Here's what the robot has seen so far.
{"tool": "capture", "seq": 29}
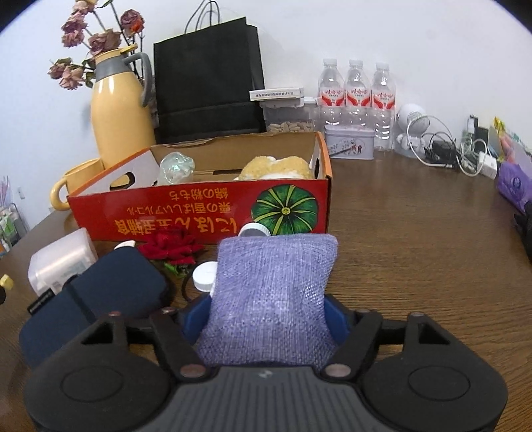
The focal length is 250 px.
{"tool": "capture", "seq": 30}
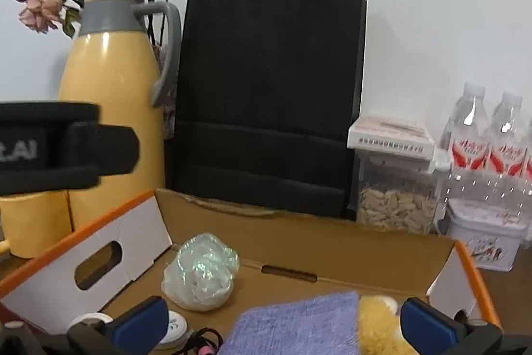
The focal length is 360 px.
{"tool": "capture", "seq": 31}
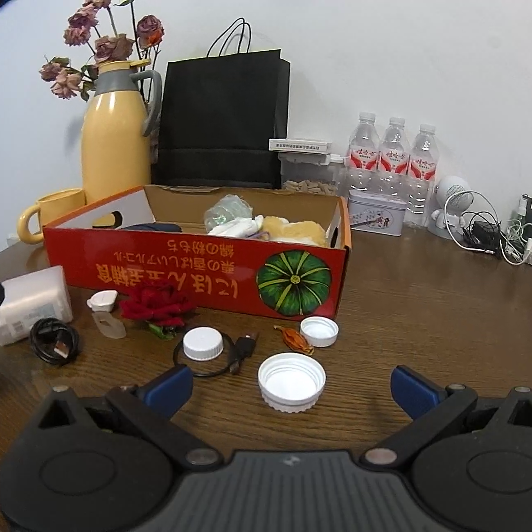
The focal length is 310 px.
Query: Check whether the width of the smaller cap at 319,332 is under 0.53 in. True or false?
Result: False.
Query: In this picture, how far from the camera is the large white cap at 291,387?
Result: 7.1 in.
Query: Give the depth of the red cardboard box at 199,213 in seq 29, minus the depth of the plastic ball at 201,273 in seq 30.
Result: -1.9 in.
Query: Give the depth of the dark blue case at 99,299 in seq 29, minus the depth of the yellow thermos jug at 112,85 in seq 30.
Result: -8.0 in.
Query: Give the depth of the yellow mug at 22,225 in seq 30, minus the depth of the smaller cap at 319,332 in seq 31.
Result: 3.8 in.
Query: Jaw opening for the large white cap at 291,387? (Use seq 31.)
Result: 1.6 in.
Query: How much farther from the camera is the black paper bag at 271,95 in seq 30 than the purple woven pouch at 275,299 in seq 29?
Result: 12.4 in.
